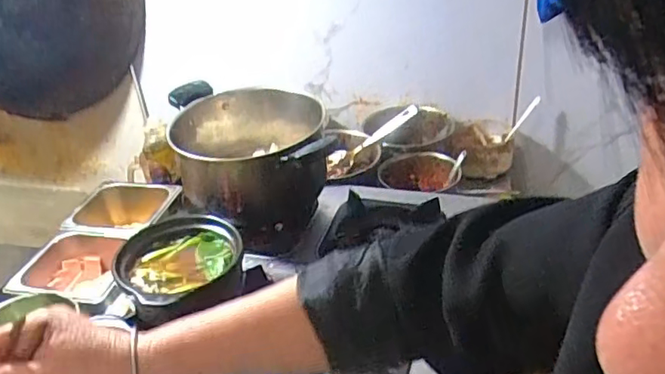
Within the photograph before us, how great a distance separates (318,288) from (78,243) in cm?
70.8

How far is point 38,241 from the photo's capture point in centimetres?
174.0

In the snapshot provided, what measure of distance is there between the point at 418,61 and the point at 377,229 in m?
0.67

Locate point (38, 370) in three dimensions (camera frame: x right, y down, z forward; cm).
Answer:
(-20.7, 12.9, 40.4)

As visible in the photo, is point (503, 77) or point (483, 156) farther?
point (503, 77)

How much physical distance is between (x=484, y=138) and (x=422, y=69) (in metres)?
0.35

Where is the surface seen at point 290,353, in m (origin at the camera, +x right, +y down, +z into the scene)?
(-0.031, 0.124, 0.430)

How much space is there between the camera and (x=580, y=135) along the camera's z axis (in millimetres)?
1155

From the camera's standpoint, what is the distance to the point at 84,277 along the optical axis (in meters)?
1.00

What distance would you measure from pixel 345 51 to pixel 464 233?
0.95 meters

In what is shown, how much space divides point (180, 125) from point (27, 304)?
1.184ft

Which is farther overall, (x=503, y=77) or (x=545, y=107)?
(x=503, y=77)

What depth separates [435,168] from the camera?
1.11 meters

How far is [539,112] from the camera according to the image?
1169 millimetres

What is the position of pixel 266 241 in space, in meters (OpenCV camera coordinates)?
(-0.110, 0.090, 0.953)

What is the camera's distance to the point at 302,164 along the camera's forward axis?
0.91 metres

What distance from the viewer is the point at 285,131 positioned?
1.08 meters

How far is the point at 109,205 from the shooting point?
1.12 meters

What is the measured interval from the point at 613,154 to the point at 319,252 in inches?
25.32

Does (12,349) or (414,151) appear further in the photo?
(414,151)

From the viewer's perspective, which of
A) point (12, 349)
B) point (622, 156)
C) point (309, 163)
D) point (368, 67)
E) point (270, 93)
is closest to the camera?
point (12, 349)

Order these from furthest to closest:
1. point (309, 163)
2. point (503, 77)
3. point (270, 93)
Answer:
1. point (503, 77)
2. point (270, 93)
3. point (309, 163)

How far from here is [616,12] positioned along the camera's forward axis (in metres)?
1.08
